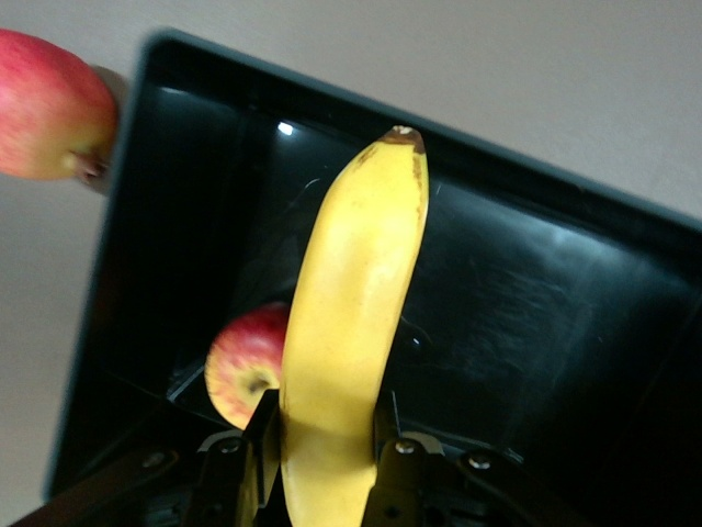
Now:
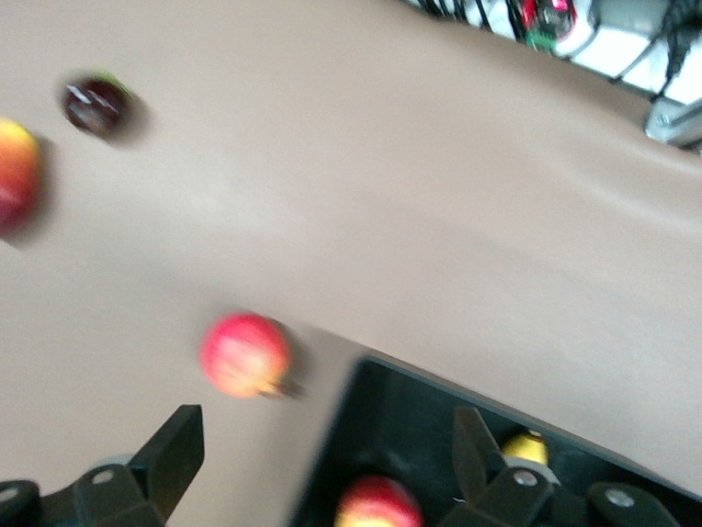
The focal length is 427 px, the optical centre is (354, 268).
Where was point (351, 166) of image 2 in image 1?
out of view
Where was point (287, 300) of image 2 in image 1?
[116, 28]
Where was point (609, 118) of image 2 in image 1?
out of view
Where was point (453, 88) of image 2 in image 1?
out of view
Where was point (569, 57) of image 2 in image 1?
out of view
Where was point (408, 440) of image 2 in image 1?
hidden
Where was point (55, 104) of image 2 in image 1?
out of view
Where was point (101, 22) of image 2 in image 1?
out of view
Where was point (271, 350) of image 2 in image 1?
[45, 81]
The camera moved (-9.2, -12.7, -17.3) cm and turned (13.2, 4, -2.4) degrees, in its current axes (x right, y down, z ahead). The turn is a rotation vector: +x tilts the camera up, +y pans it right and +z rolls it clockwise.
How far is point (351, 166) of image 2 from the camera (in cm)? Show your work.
In image 1: out of view, so can't triangulate
Estimated depth ≈ 45.3 cm
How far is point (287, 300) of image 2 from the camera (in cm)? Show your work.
In image 1: (116, 28)
Lens distortion: small
Without the rotation = (116, 28) rotated by (-13.2, -4, 2.4) degrees = (109, 129)
Parallax in x = 109 − 287 = -178 px
Pixels from centre = 109 − 354 = -245 px
Depth = (focal length × move right − pixels from centre × move ahead) / parallax = (427 × (-9.2) − (-245) × (-17.3)) / (-178) = (-3928.4 − 4238.5) / (-178) = -8166.9 / (-178) = 45.9 cm
